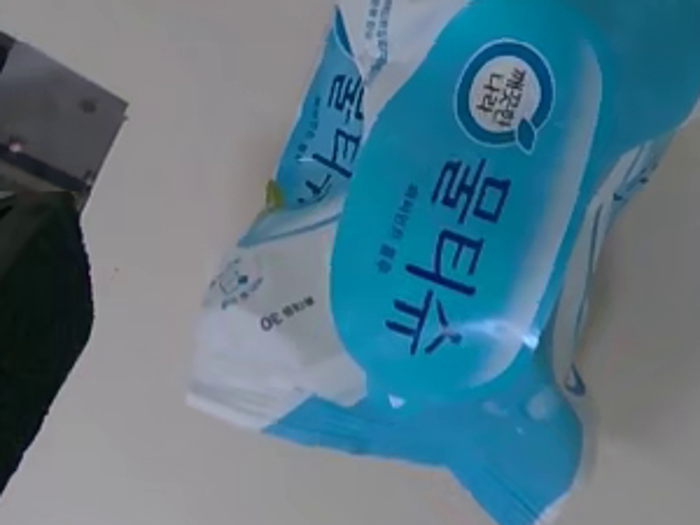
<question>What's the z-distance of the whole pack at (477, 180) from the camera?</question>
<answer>~162 millimeters.</answer>
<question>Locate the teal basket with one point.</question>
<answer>I don't see any teal basket in this image.</answer>
